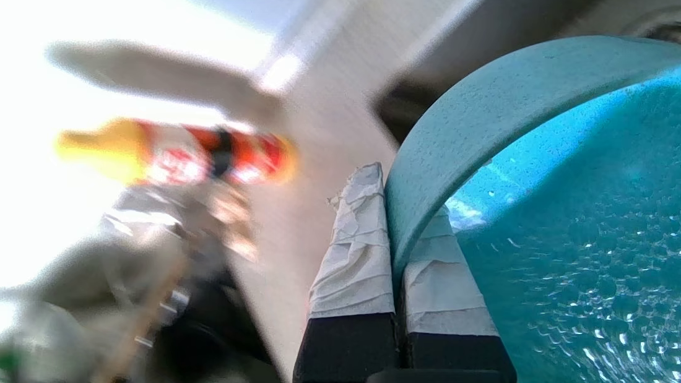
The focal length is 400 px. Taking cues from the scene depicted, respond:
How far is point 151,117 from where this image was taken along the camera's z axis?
427 millimetres

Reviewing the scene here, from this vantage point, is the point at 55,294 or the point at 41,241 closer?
the point at 41,241

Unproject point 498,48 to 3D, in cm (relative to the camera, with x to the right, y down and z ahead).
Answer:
(17.9, -16.1, 45.3)

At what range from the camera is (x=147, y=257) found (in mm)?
622

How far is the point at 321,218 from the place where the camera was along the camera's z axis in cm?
46.3

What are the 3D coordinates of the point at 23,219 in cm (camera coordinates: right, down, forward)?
(-36.2, 3.2, 46.0)

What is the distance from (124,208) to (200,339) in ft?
0.715

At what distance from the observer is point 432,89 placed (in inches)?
18.17

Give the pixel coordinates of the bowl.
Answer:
(568, 217)

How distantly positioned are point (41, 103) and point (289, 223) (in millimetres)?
269

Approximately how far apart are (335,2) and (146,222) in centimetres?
38.5

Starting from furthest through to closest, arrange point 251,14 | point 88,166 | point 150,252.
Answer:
point 150,252 > point 251,14 > point 88,166

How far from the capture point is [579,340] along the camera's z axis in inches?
6.63

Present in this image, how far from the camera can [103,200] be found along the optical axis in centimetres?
50.4

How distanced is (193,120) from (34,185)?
176mm

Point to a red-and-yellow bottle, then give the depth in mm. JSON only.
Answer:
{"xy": [177, 152], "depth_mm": 341}

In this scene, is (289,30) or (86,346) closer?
(289,30)

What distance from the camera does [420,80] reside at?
432 millimetres

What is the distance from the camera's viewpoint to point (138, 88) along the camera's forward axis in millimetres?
388
